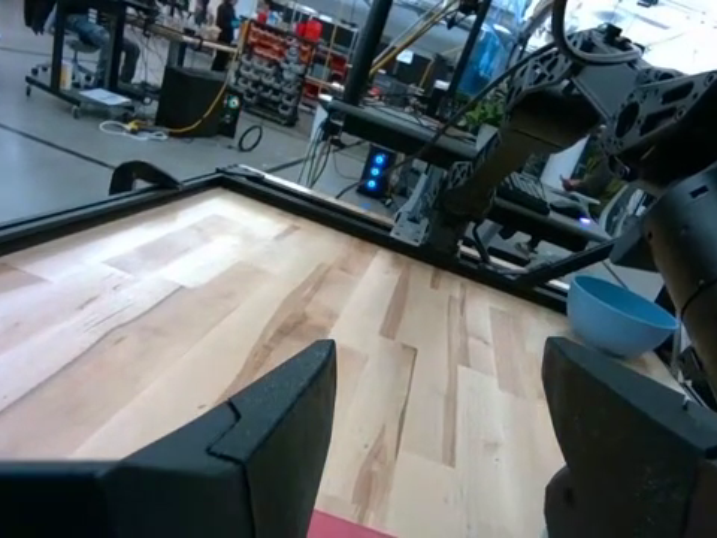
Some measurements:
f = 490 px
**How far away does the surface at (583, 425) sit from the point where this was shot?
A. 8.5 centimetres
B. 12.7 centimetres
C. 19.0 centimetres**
A.

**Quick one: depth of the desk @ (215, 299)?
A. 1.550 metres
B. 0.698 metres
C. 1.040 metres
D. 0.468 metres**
D.

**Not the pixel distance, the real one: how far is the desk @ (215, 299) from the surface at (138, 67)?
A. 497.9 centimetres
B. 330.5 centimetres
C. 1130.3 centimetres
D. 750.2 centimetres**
A.

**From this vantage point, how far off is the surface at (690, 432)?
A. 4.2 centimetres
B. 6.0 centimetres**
B.

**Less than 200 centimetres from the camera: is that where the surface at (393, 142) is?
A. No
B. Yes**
B.

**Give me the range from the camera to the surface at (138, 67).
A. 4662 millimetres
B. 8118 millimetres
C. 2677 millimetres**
A.

